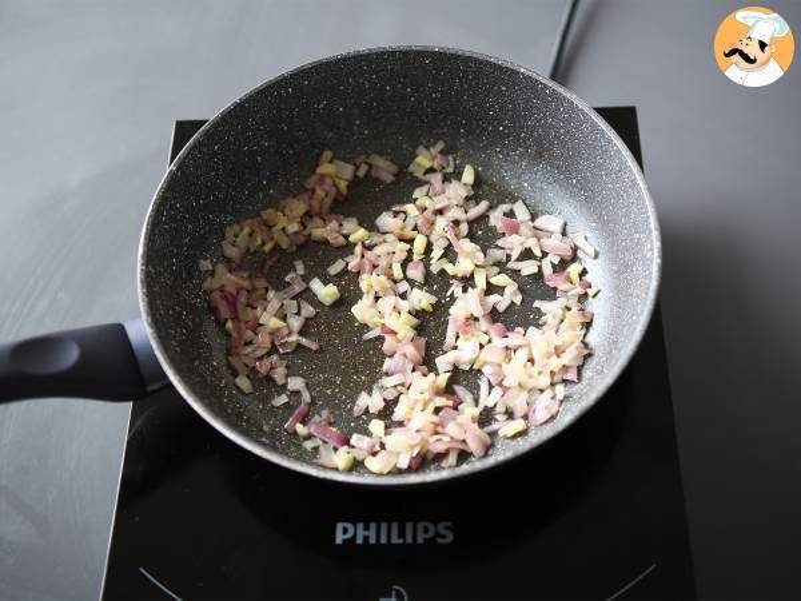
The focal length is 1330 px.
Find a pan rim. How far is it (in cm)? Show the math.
Position in the image: (425, 474)
Edges: (152, 342), (657, 234)
Size in pixels = √((657 − 152)² + (342 − 234)²) = 516 px
True size ≈ 25.5 cm
Depth = focal length × true size / size in pixels = 1330 × 25.5 / 516 = 65.7 cm
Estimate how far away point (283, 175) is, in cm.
81.0
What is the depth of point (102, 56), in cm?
88.9
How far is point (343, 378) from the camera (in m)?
0.743
